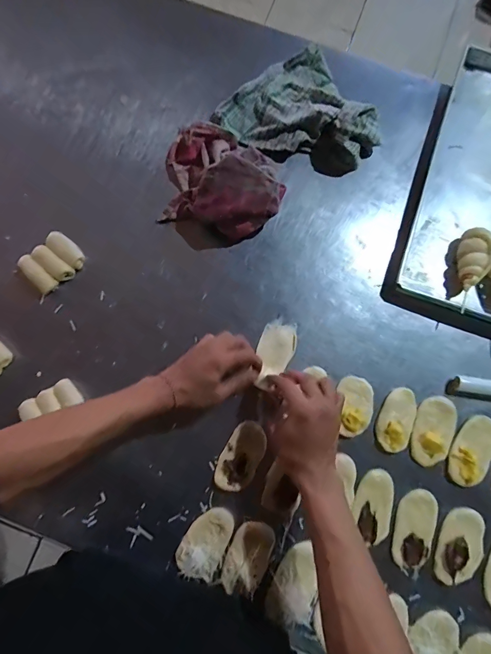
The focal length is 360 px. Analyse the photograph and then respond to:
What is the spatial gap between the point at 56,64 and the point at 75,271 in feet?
1.270

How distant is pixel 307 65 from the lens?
0.610 meters

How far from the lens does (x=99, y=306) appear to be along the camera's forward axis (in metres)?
0.555

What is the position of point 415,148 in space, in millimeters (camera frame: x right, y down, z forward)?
(280, -294, 596)

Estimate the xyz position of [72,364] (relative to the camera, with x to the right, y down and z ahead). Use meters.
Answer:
(-0.261, 0.057, 0.544)

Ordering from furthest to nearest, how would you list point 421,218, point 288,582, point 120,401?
point 421,218
point 288,582
point 120,401

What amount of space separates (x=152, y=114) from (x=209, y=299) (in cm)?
34.0

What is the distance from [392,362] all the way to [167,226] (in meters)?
0.410

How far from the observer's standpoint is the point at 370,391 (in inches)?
20.48

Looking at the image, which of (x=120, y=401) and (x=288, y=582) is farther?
(x=288, y=582)

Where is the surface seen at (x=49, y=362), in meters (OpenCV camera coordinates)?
(-0.293, 0.052, 0.539)

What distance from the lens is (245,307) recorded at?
0.553 metres

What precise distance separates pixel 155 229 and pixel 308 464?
1.369 feet

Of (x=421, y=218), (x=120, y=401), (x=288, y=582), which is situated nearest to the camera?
(x=120, y=401)

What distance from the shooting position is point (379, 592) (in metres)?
0.357

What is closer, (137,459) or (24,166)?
(137,459)

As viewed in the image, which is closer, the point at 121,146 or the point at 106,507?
the point at 106,507

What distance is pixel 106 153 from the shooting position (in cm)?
60.6

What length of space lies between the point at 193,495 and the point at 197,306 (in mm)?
272

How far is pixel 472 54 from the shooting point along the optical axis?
23.72 inches

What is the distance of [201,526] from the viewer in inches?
19.31

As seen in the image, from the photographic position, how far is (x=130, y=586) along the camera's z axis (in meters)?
0.467

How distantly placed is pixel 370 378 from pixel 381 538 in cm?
21.5
